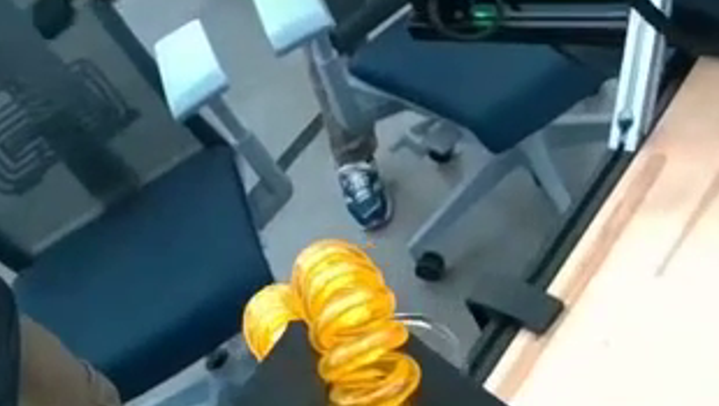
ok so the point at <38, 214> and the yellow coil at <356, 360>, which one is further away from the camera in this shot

the point at <38, 214>

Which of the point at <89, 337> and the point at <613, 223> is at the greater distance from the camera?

the point at <89, 337>

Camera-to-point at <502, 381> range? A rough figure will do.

0.46 m

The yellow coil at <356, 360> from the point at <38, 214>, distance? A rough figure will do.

1.49 m

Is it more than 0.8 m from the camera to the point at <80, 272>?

yes

